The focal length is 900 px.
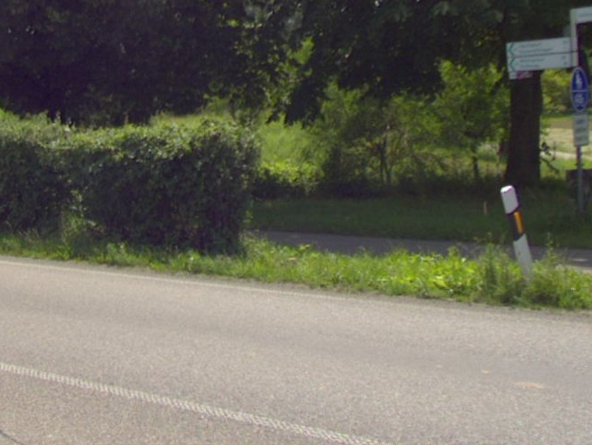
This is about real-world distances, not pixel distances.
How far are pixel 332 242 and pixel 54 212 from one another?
13.2 feet

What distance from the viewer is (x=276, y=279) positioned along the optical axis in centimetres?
972

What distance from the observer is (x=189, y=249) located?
36.6ft

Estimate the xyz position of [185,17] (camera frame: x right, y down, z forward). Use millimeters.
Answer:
(-2402, -4382, 19868)

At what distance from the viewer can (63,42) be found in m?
15.2

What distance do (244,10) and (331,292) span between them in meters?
13.3

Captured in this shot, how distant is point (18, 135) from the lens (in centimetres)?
1232

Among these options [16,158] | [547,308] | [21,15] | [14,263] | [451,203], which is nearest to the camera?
[547,308]

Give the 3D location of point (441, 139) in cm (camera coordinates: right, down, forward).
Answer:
(356, -210, 2465)

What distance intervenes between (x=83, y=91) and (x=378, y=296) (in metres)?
15.2

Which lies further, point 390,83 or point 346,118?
point 346,118

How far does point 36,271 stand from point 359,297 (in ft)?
11.9

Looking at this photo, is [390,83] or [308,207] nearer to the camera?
[308,207]

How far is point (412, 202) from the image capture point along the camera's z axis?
20157 millimetres

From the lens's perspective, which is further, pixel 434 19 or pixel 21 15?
pixel 434 19

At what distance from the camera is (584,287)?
873cm

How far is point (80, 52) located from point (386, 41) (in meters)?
6.42

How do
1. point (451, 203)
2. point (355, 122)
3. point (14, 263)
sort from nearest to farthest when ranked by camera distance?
1. point (14, 263)
2. point (451, 203)
3. point (355, 122)

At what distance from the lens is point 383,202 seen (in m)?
20.5

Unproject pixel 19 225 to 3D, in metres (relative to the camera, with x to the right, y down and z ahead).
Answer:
(-3.88, 0.08, 12.46)

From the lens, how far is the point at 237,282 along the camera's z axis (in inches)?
386

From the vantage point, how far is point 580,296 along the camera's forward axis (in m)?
8.62

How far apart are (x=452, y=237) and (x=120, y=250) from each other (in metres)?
4.91
